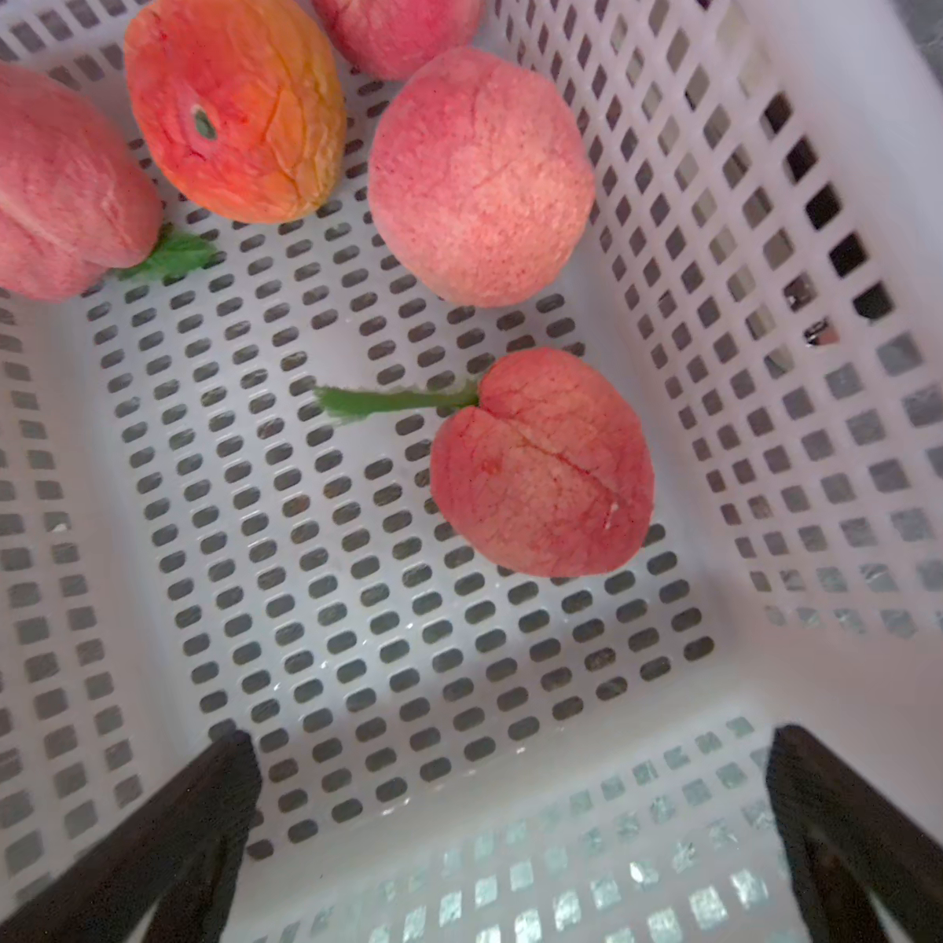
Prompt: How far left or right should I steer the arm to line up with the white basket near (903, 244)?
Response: It's 7.1 cm to the right.

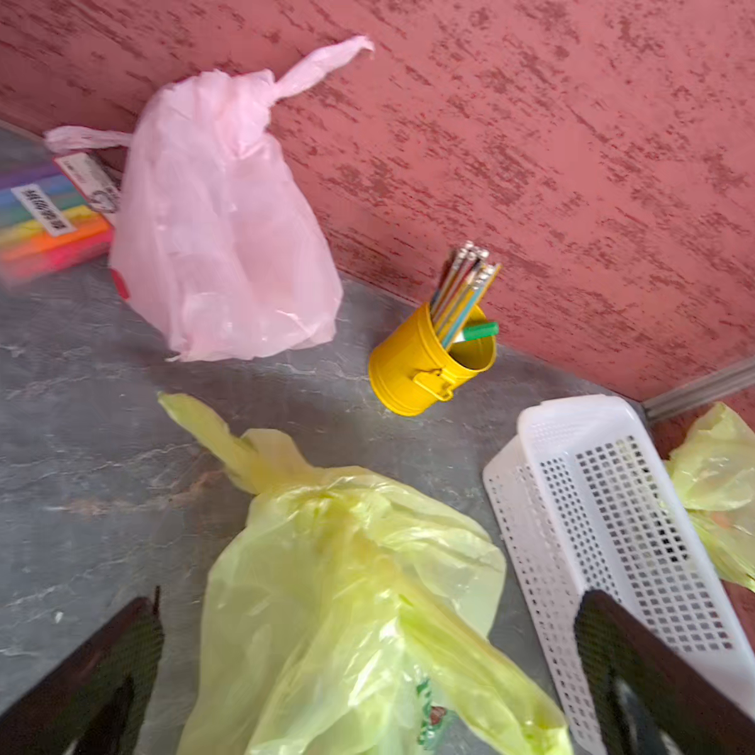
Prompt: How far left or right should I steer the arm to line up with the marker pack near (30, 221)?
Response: It's 28.0 cm to the left.

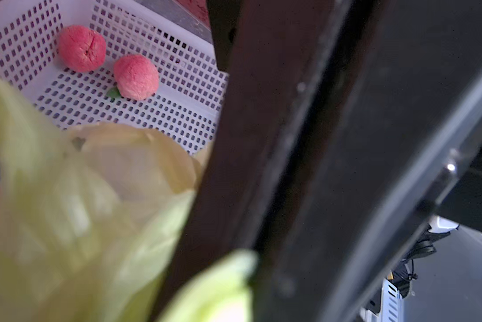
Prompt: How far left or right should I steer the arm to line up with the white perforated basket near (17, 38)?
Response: It's 28.5 cm to the left.

